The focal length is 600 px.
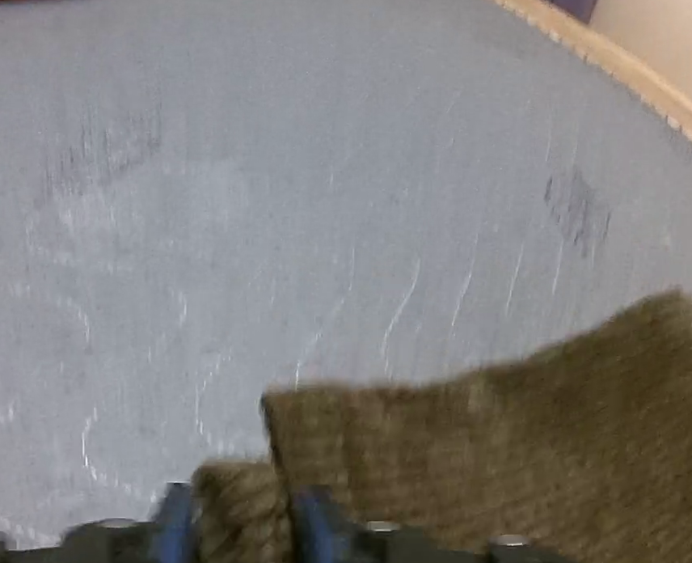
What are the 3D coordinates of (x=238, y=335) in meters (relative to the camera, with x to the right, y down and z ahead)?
(-0.054, 0.027, 0.303)

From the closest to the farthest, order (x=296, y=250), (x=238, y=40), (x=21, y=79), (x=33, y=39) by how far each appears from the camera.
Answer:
(x=296, y=250), (x=21, y=79), (x=33, y=39), (x=238, y=40)

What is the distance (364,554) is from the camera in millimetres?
100

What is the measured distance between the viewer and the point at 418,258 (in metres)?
0.395

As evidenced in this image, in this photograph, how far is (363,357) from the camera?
12.42 inches

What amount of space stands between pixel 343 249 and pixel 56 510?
23.4 cm

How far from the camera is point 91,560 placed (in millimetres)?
80

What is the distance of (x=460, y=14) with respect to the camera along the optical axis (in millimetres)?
990

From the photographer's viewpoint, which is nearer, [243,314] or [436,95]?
[243,314]

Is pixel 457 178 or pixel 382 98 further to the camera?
pixel 382 98

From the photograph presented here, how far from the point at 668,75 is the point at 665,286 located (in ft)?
3.503

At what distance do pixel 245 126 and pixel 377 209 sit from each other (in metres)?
0.130

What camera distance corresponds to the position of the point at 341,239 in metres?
0.387

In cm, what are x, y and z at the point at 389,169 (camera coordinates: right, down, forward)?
(3.5, -8.9, 47.5)

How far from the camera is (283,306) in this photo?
0.327m

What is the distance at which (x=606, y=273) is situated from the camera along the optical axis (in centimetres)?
46.3

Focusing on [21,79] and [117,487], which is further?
[21,79]

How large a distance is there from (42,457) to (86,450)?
0.020 m

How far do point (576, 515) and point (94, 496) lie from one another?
188mm

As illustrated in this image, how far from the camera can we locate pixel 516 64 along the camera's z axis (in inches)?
33.31

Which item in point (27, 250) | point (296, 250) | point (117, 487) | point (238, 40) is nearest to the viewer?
point (117, 487)

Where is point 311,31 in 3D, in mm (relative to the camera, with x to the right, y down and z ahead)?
(-33, -306, 692)

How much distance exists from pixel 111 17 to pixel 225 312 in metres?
0.475
